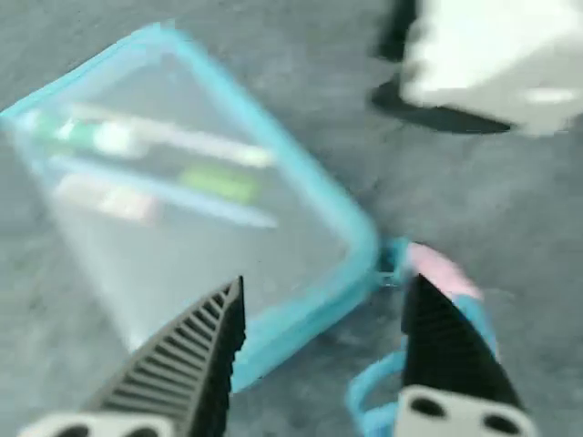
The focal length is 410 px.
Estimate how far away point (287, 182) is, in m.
0.217
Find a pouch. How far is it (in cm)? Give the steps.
Pixel: (182, 191)
Edge pixels: (84, 272), (298, 144)
Size in pixels = sqrt((298 - 84)^2 + (272 - 144)^2) = 249 px
True size ≈ 13.7 cm
Depth = focal length * true size / size in pixels = 410 * 13.7 / 249 = 22.6 cm
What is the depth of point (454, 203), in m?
0.194
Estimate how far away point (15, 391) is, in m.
0.208
